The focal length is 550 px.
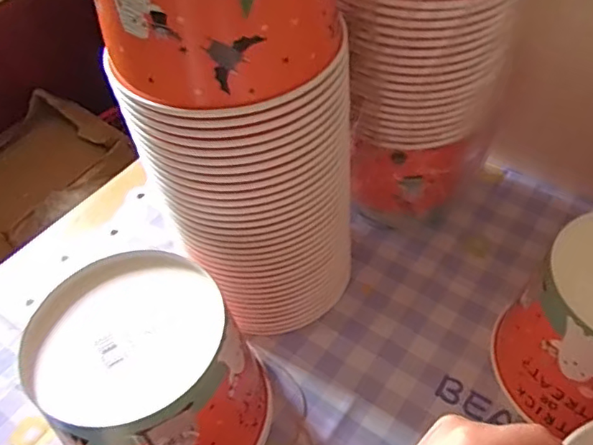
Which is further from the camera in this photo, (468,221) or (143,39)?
(468,221)

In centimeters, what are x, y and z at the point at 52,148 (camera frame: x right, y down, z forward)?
(-44.4, -13.6, 104.2)

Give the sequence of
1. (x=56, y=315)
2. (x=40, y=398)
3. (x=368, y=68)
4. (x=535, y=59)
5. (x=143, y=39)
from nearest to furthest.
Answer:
(x=143, y=39)
(x=40, y=398)
(x=56, y=315)
(x=368, y=68)
(x=535, y=59)

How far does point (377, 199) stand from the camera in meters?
0.562

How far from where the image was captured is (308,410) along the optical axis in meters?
0.475

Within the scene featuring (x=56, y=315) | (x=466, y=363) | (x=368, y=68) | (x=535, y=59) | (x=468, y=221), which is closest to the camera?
(x=56, y=315)

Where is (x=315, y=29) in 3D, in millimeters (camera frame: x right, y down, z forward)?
(12, -117, 334)

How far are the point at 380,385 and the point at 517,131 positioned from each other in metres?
0.749

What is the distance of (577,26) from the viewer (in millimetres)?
939

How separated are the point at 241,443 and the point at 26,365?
0.163 metres

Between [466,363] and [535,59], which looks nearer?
[466,363]

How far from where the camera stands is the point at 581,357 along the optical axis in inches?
14.81

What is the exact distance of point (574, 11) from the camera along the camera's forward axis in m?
0.927

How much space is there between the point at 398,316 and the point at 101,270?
0.907 ft

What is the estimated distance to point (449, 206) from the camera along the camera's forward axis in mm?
606

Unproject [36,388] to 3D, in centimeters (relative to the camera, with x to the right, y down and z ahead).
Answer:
(-16.2, 10.5, 35.8)

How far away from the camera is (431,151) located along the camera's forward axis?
1.661ft

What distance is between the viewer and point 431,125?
0.469m

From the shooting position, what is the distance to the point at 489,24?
411 millimetres

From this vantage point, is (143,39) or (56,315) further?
(56,315)

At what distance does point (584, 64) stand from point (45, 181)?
3.232 feet

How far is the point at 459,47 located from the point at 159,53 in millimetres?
227

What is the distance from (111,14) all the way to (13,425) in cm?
36.5
